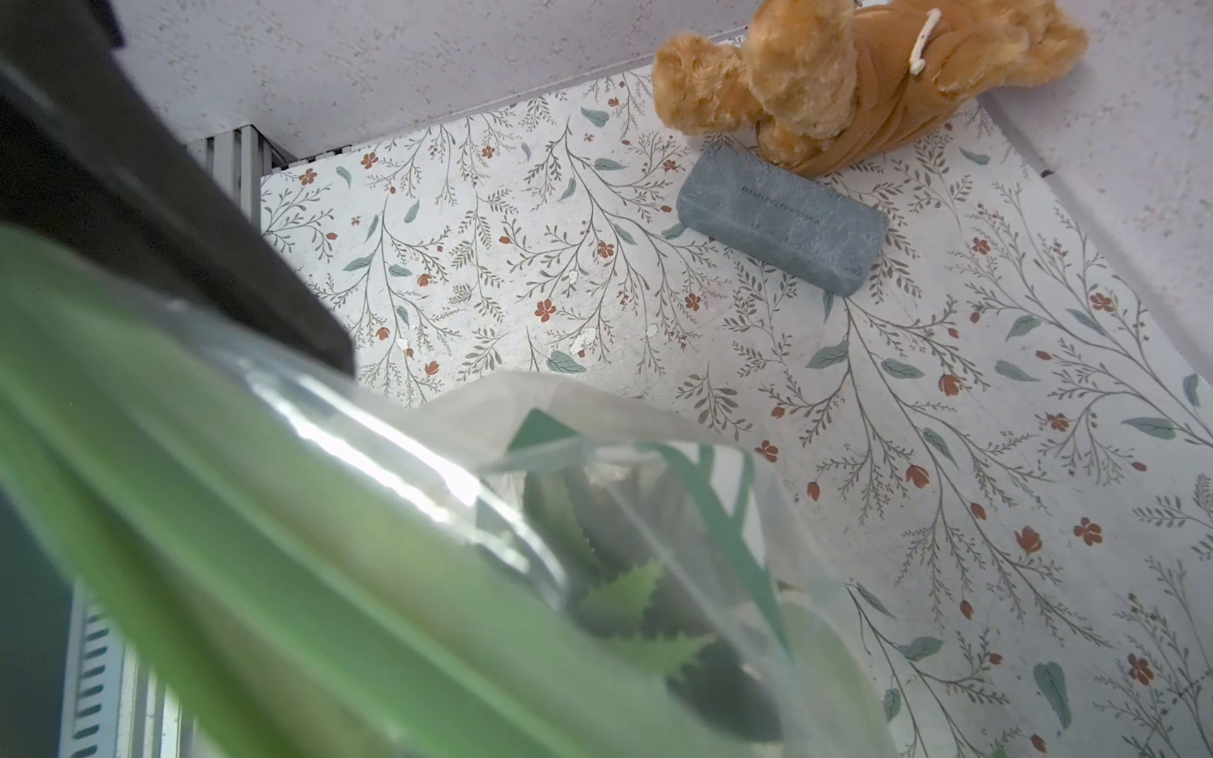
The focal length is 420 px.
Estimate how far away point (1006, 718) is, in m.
0.26
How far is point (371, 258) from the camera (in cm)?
39.6
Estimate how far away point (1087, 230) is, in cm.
37.4
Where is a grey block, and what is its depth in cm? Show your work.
Pixel: (779, 227)
Edge pixels: (688, 175), (877, 262)
Size in the image = sqrt((877 - 688)^2 + (262 - 175)^2) = 208 px
True size: about 16.4 cm
Depth = focal length * true size / size in the image = 420 * 16.4 / 208 = 33.1 cm
